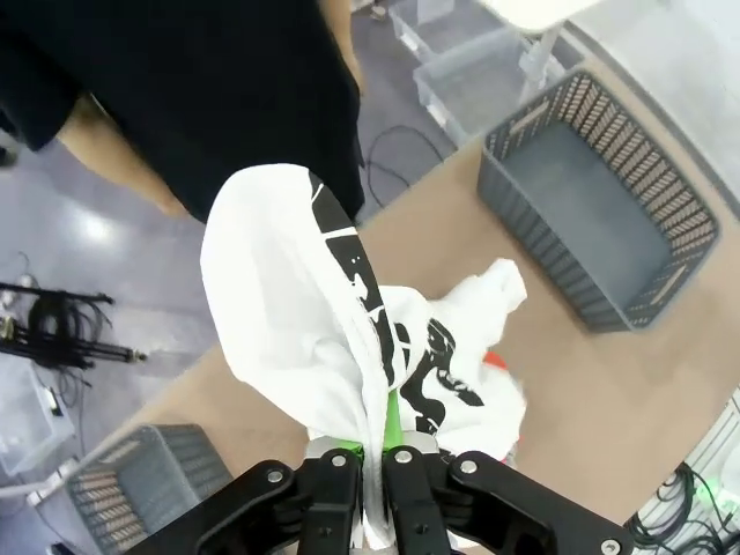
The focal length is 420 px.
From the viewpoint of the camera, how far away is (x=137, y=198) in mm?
1646

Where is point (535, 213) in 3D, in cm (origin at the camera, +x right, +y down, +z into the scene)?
(19.2, -7.4, 45.0)

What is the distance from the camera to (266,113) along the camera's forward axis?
503 mm

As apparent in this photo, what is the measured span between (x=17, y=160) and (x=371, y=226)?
2553 mm

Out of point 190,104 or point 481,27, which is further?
point 481,27

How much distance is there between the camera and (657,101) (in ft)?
4.765

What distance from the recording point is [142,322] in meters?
1.525

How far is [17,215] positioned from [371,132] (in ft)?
6.557

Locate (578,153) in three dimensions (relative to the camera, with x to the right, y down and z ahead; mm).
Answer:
(326, -194, 573)

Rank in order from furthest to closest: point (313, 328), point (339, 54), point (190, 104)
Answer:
1. point (339, 54)
2. point (190, 104)
3. point (313, 328)

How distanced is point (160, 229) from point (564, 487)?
5.500ft

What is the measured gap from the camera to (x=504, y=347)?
1.756 ft

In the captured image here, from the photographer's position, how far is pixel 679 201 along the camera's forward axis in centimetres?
46.4

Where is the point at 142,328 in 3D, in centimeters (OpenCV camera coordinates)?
(-91.7, 20.6, 152.0)

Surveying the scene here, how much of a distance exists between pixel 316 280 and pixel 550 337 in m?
0.489

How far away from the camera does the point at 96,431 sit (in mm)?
1445

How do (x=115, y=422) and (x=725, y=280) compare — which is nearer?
(x=725, y=280)

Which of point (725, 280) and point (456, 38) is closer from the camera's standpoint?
point (725, 280)

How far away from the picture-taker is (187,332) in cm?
149.9

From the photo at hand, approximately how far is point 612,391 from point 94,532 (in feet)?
2.510

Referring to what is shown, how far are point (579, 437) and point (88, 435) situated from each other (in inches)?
72.70

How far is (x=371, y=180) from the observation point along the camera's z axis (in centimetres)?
155.3

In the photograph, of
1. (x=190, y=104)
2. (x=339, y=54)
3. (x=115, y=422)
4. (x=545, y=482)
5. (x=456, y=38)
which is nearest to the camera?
(x=190, y=104)
